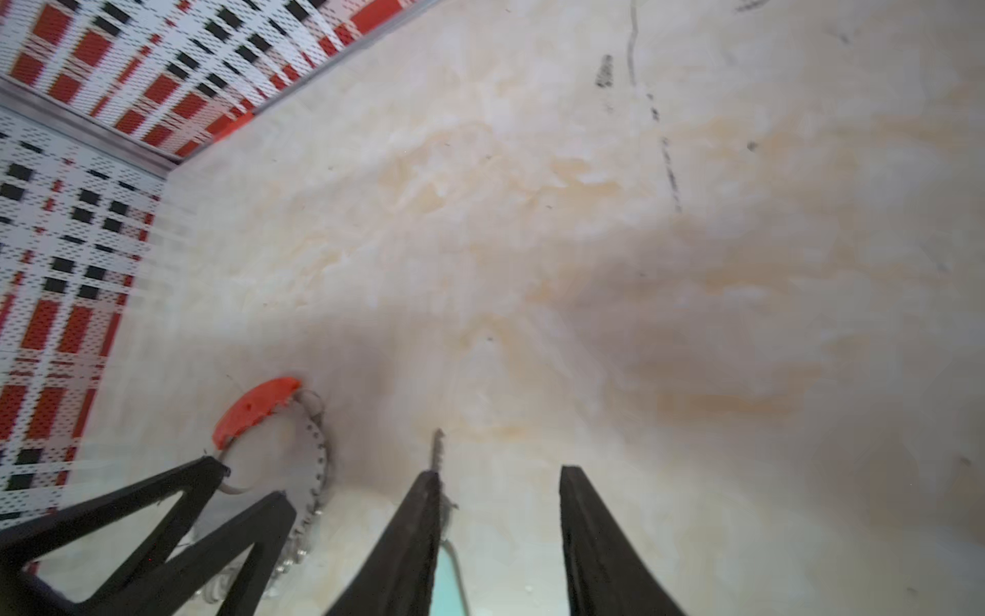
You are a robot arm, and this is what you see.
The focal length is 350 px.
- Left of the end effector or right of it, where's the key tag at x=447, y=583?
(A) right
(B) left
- B
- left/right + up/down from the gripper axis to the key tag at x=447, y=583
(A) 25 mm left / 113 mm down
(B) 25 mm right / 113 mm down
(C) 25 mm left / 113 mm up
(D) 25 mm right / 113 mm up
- A
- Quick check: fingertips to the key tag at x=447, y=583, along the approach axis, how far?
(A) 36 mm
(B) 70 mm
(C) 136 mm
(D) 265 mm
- A
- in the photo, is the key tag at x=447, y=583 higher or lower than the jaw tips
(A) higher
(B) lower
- B
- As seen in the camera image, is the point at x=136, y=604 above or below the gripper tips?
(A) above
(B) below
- B
